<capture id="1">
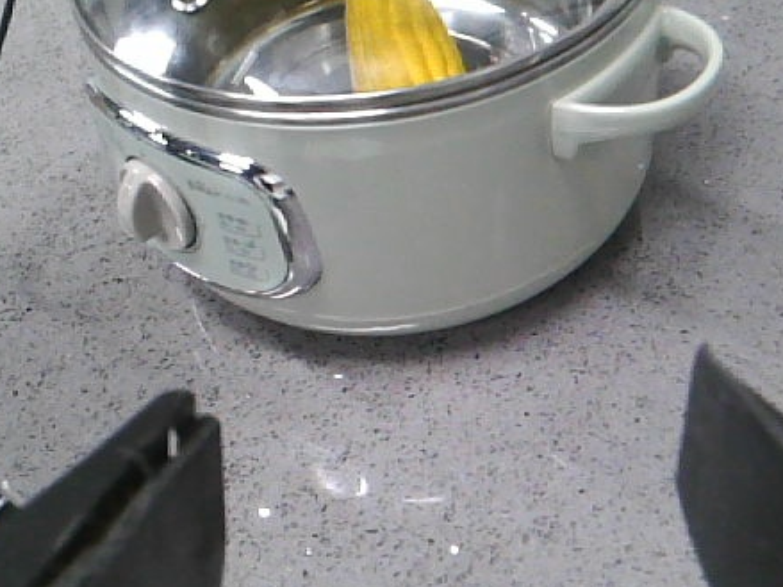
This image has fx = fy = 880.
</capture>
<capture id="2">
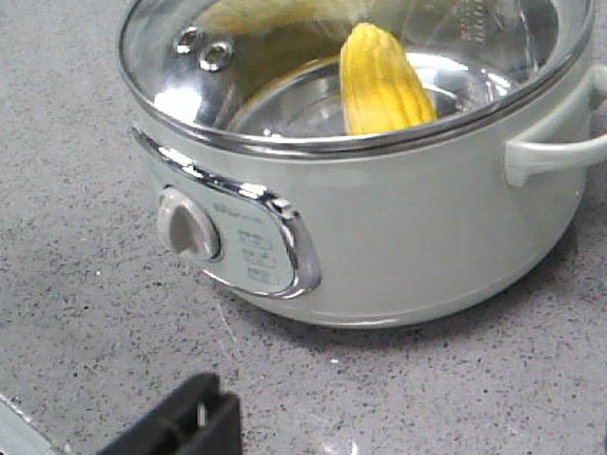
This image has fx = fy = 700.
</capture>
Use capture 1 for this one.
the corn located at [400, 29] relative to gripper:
left: 17 mm, up: 8 mm and forward: 289 mm
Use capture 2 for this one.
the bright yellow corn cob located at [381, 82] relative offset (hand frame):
left: 19 mm, up: 9 mm and forward: 293 mm
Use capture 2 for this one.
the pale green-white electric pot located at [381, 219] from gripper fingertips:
192 mm
